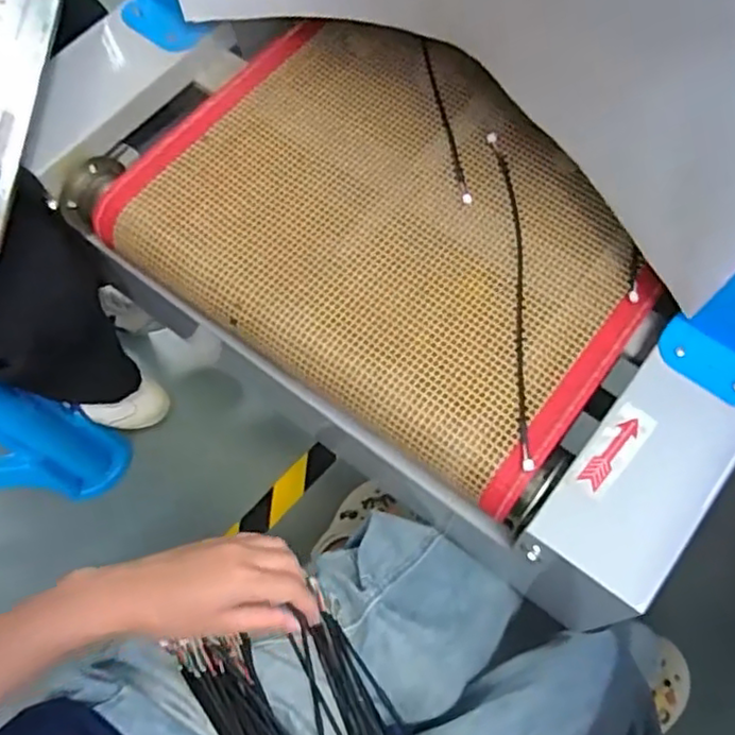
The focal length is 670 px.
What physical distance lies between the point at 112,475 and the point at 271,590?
740 mm

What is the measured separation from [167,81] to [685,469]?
0.523 meters

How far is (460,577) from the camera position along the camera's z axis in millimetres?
556

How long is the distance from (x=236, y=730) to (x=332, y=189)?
401 millimetres

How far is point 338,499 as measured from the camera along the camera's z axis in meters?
1.021

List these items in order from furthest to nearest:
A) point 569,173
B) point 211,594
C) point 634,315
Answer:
point 569,173
point 634,315
point 211,594

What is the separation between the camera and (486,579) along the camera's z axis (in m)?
0.561

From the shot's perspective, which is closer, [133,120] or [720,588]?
[133,120]

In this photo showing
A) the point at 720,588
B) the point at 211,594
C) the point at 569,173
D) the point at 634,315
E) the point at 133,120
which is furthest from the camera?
the point at 720,588

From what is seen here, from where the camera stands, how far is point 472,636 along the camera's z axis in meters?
0.527

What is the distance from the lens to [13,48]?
618 millimetres

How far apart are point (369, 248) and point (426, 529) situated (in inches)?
9.61

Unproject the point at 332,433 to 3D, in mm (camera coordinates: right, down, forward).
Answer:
(-52, 106, 1065)

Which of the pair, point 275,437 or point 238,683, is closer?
point 238,683

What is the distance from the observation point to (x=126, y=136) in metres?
0.605

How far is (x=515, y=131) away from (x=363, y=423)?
26.4 cm

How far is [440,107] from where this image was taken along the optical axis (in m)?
0.571

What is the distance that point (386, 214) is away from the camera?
0.538m

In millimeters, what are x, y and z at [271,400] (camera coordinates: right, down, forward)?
(-153, 56, 1105)

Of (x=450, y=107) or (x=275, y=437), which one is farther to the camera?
(x=275, y=437)

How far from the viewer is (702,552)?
3.217ft

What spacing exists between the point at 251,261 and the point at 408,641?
320 millimetres

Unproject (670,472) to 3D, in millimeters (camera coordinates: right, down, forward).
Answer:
(196, 67, 415)
